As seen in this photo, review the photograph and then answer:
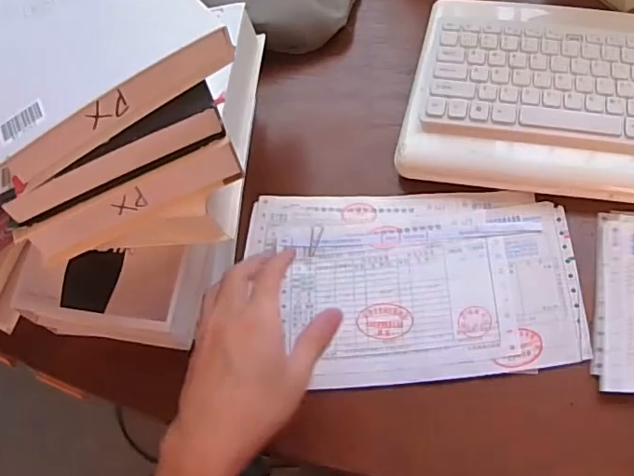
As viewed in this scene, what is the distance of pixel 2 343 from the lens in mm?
547

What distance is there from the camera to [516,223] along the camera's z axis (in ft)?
1.451

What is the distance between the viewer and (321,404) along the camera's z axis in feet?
1.384

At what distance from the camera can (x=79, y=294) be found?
0.415m

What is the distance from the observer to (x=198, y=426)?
313 mm

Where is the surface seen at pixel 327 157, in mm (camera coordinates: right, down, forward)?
(9, -76, 538)

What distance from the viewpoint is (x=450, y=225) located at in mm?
457

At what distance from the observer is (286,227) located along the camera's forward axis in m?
0.490

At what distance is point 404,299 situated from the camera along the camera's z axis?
439mm

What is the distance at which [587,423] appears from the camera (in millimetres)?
359
